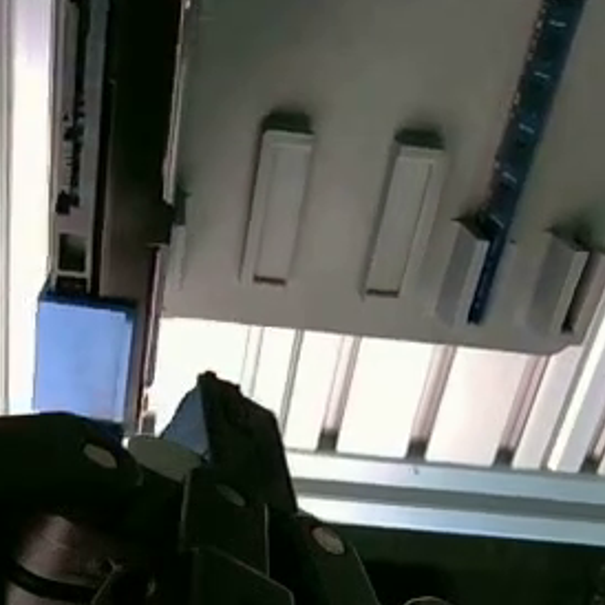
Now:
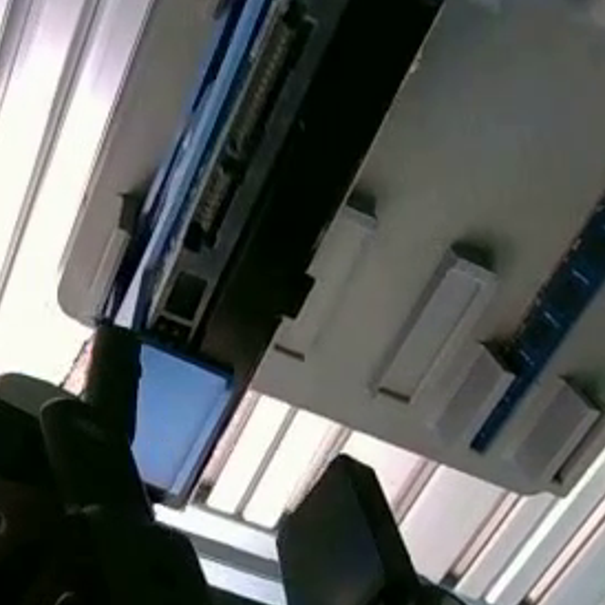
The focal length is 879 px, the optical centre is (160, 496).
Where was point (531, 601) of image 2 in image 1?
[595, 457]
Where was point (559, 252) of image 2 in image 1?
[505, 111]
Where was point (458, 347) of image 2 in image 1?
[429, 230]
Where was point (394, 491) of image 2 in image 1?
[420, 384]
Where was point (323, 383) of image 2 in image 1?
[312, 300]
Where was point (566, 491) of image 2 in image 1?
[586, 338]
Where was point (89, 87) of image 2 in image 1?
[24, 97]
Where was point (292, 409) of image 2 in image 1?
[297, 333]
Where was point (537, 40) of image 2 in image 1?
out of view
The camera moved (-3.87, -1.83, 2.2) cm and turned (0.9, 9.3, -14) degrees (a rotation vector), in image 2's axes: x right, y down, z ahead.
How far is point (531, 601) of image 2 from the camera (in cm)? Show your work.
Same point in image 1: (595, 457)
Lens distortion: small
Without the rotation = (595, 457) rotated by (-0.9, -9.3, 14) degrees = (426, 556)
Parallax in x = 426 - 531 = -105 px
Pixels from centre = 426 - 160 = 266 px
Depth = (focal length * move right - pixels from centre * move ahead) / parallax = (879 * (-3.87) - 266 * 2.2) / (-105) = (-3401.73 - 585.2) / (-105) = -3986.93 / (-105) = 38.0 cm
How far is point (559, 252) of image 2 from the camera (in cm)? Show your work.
Same point in image 1: (505, 111)
Lens distortion: small
Without the rotation = (505, 111) rotated by (-0.9, -9.3, 14) degrees = (423, 220)
Parallax in x = 423 - 559 = -136 px
Pixels from centre = 423 - 160 = 263 px
Depth = (focal length * move right - pixels from centre * move ahead) / parallax = (879 * (-3.87) - 263 * 2.2) / (-136) = (-3401.73 - 578.6) / (-136) = -3980.33 / (-136) = 29.3 cm
